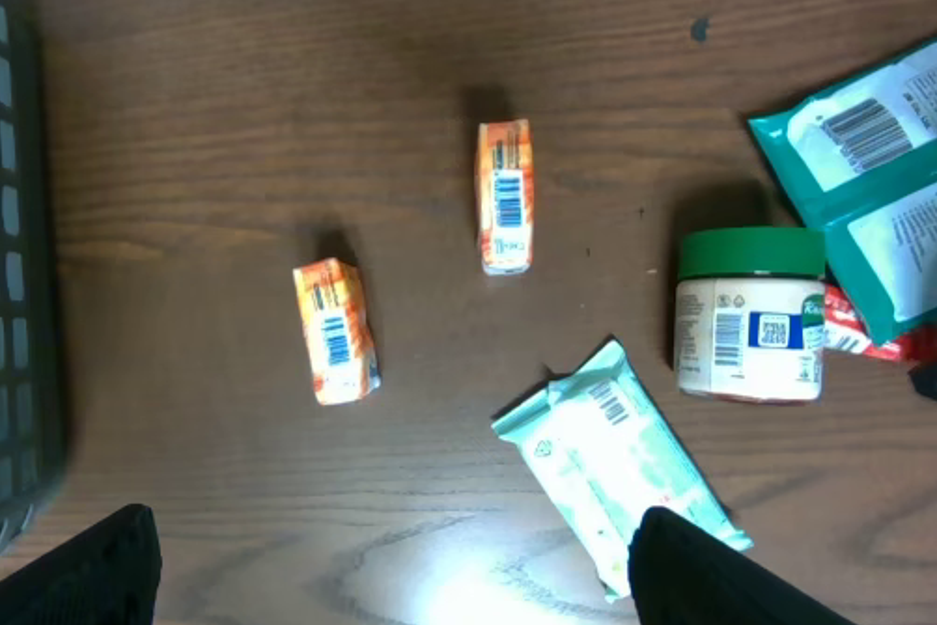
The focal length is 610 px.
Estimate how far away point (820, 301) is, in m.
0.29
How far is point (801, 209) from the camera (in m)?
0.33
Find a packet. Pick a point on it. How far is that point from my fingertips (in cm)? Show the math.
Where the fingertips would meet: pixel (382, 539), depth ~ 9.5 cm
Packet: pixel (590, 433), depth ~ 33.5 cm
Ahead = object depth - fingertip depth = 33.5 - 9.5 = 24.0 cm
Right of the fingertips ~ 11.3 cm
Down from the fingertips ~ 2.6 cm
Distance = sqrt(ahead**2 + right**2 + down**2) = sqrt(24.0**2 + 11.3**2 + 2.6**2) = 26.7 cm
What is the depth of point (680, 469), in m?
0.33
